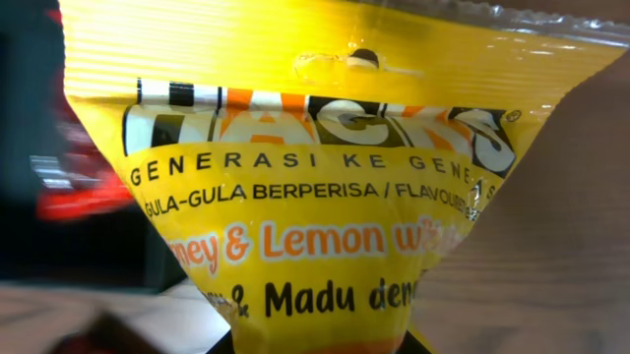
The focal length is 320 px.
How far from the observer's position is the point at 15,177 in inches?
10.20

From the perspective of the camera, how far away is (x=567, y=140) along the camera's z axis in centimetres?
23.0

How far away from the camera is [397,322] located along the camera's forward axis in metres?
0.056

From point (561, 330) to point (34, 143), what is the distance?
428 mm

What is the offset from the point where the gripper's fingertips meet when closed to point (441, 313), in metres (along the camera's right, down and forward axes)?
(0.095, 0.066, 0.137)

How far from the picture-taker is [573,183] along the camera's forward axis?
229 mm

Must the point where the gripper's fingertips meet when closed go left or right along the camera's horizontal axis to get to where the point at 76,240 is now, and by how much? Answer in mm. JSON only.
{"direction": "left", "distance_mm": 187}

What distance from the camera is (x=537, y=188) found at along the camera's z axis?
0.231m

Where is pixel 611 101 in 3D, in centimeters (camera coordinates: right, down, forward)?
(21.7, -5.4, 22.9)

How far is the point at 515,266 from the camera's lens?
0.752 feet

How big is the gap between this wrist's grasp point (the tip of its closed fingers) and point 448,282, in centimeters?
17.6

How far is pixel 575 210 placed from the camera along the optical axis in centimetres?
22.8

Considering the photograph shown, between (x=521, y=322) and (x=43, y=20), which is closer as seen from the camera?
(x=521, y=322)

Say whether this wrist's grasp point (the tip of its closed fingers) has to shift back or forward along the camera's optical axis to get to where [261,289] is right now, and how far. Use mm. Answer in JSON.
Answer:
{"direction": "back", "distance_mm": 39}

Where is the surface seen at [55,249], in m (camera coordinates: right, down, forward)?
(-0.205, 0.059, 0.252)

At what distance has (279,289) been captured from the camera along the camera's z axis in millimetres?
55

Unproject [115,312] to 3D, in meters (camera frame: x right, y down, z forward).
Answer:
(-0.155, 0.108, 0.250)

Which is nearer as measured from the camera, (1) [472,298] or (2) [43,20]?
(1) [472,298]

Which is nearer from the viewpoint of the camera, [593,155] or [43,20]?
[593,155]

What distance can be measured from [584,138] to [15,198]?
0.443 m

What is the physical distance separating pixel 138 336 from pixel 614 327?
1.146 ft

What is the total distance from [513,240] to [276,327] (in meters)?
0.234

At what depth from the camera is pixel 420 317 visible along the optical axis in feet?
0.764

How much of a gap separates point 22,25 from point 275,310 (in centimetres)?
34.5

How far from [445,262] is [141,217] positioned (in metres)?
0.233
